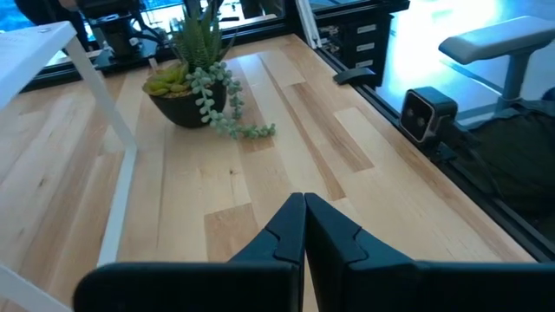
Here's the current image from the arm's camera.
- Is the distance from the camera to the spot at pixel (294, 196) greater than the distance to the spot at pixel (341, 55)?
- No
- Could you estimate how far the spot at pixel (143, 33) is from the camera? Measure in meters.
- 0.602 metres
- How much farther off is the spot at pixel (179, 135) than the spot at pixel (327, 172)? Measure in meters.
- 0.087 metres
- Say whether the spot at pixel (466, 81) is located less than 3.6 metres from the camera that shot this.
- Yes
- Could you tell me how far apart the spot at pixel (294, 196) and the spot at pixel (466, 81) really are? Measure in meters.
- 2.385 metres
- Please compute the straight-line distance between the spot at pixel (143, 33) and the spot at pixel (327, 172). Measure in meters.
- 0.542 metres
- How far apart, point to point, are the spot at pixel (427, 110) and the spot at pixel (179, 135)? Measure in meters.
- 0.301 metres
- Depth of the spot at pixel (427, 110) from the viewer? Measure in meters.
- 0.274 metres
